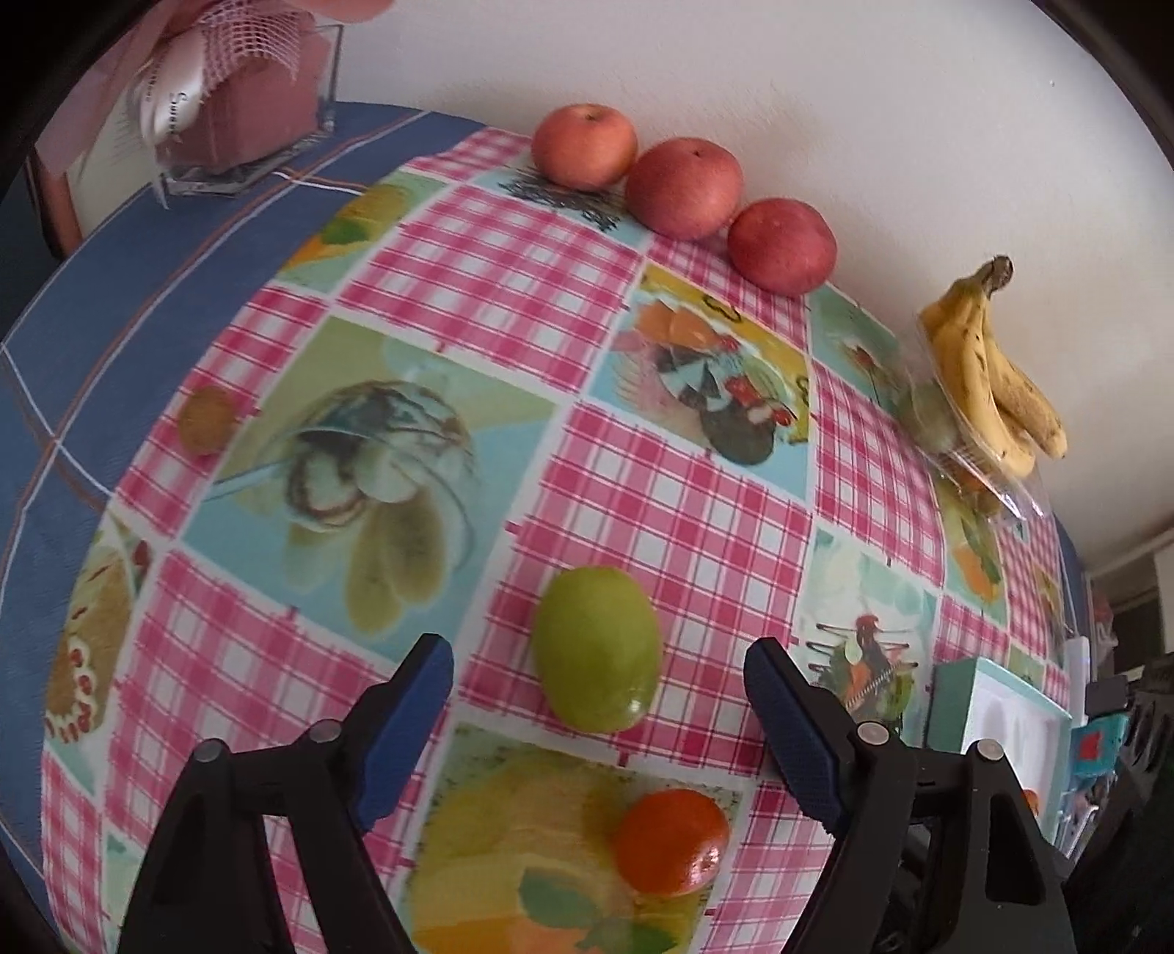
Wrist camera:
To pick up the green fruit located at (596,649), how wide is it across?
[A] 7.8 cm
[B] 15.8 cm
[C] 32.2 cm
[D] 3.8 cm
[D]
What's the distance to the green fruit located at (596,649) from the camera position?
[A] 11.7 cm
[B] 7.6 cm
[A]
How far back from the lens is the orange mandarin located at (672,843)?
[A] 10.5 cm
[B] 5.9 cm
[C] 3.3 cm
[A]
